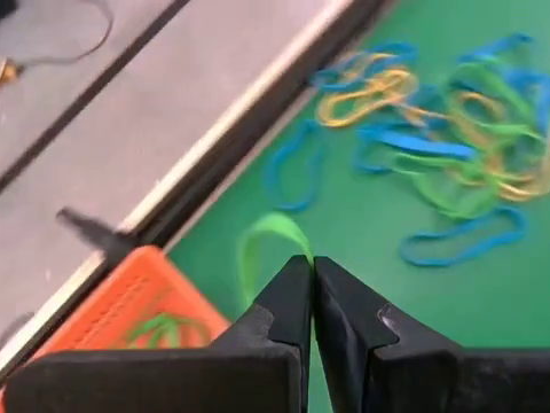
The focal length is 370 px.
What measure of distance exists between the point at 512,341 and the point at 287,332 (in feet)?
0.68

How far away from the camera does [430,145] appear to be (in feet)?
0.83

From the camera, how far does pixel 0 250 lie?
138.4 centimetres

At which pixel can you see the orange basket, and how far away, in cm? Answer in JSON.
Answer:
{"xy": [141, 310], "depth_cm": 24.1}

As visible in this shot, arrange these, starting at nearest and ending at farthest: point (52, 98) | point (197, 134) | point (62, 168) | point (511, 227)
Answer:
point (511, 227) → point (197, 134) → point (62, 168) → point (52, 98)

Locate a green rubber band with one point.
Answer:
(270, 243)

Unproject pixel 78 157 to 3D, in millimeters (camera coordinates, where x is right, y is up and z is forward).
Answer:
(-786, 195, 1479)

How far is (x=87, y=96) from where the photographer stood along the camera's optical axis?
1598 millimetres

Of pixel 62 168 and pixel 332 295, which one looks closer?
pixel 332 295

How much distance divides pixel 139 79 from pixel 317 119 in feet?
4.88

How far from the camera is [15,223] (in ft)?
4.66

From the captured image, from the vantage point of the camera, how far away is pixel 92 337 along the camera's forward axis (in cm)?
22.4

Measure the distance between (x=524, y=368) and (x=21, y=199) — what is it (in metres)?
1.76

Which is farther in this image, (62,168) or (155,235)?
(62,168)

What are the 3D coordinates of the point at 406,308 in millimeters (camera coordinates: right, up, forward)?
(81, -63, 229)

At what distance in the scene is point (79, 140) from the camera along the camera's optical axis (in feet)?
4.97

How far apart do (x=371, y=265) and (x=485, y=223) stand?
7.7 centimetres

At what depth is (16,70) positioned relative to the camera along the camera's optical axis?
1779mm

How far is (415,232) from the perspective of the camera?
24.5 cm
